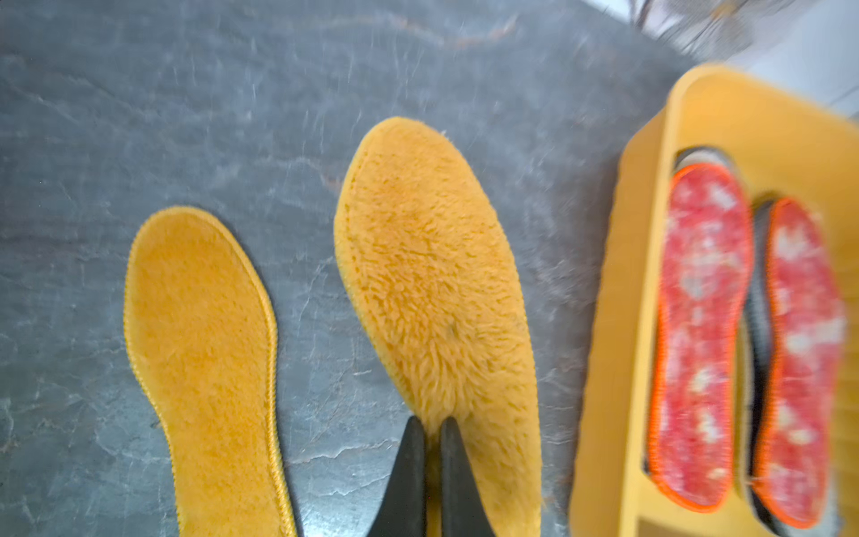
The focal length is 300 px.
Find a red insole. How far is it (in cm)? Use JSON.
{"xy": [708, 228], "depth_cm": 21.9}
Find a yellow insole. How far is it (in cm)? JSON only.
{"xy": [201, 329], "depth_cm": 18.0}
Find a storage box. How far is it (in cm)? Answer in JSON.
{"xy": [792, 146], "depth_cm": 24.9}
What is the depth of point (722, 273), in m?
0.21
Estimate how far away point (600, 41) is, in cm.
27.5
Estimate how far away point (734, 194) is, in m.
0.23
